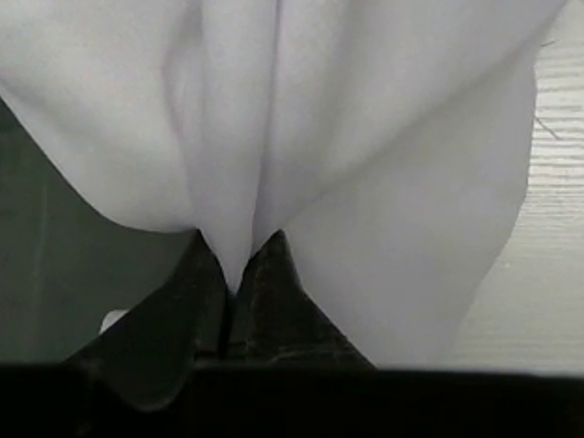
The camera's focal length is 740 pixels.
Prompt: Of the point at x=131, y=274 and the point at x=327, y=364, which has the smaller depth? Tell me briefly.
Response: the point at x=327, y=364

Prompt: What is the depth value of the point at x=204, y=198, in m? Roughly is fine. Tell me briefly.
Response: Maybe 0.13 m.

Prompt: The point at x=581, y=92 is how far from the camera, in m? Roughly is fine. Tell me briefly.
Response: Depth: 0.36 m.

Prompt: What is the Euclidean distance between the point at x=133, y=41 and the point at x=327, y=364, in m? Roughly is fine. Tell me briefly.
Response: Around 0.10 m, point to point.

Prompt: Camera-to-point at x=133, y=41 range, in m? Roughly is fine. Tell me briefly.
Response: Approximately 0.15 m.

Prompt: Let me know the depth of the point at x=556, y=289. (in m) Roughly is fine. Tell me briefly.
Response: That's 0.37 m.

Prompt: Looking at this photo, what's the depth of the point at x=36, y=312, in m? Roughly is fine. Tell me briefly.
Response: It's roughly 0.36 m from the lens.

